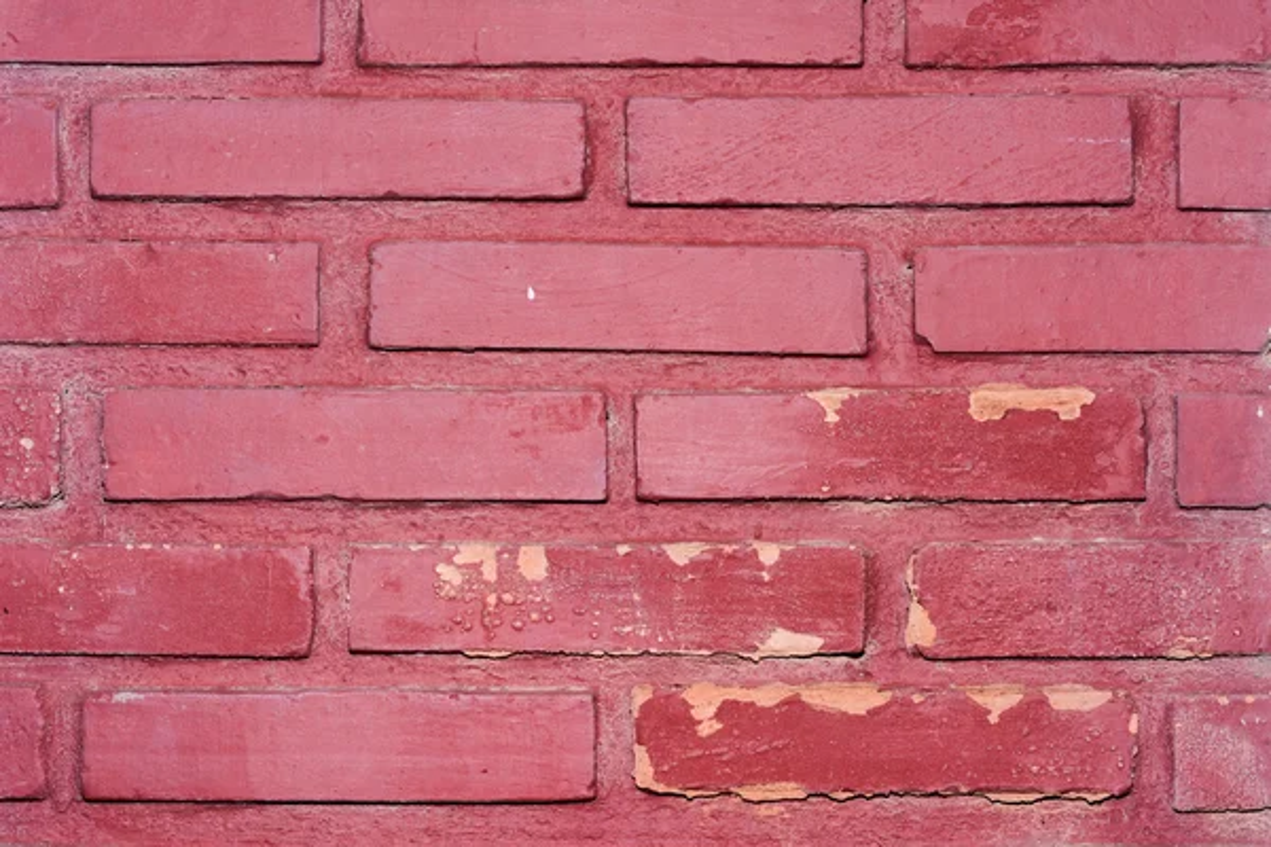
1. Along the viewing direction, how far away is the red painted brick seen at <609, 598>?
81 centimeters
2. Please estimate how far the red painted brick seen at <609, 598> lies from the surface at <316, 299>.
19 centimeters
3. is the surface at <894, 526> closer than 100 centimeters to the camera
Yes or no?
Yes
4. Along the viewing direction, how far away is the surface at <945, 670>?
81 centimeters
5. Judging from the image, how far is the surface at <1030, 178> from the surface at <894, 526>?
17 centimeters
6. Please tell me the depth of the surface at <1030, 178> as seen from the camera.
81 centimeters
